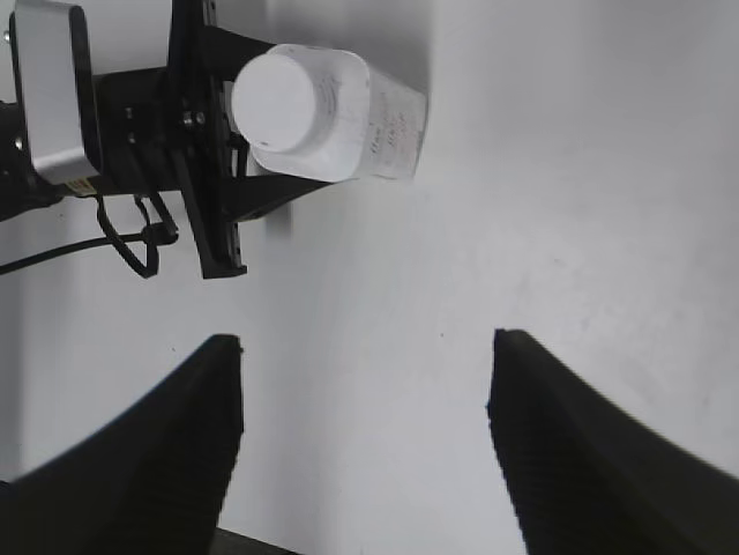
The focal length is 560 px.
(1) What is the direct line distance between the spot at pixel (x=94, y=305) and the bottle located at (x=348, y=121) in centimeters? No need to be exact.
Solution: 32 cm.
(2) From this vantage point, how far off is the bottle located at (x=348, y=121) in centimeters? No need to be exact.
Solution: 24 cm.
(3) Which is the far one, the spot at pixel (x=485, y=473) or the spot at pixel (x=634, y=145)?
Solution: The spot at pixel (x=485, y=473).
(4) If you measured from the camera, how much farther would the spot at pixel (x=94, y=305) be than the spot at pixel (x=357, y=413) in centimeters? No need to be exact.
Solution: 8 cm.
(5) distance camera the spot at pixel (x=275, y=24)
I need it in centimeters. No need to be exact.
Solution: 36 cm.
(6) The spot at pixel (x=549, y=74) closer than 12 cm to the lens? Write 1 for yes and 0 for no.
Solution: 0
